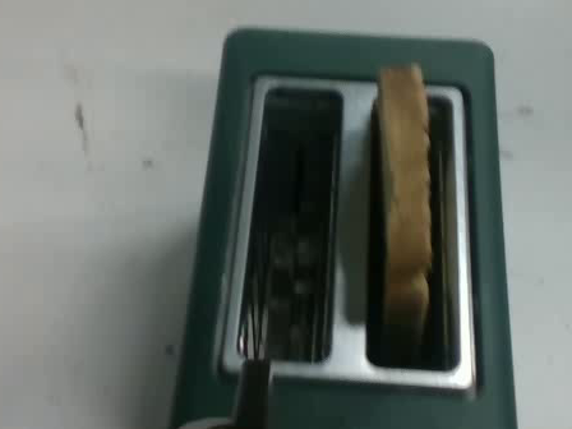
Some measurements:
In this photo, of the point at (524,379) and the point at (231,138), the one closer to the camera is the point at (231,138).
Between the point at (314,236) and the point at (231,138), the distance is 87 millimeters.
Between the point at (138,415) and the point at (398,277), the greater distance from the camera belongs to the point at (138,415).
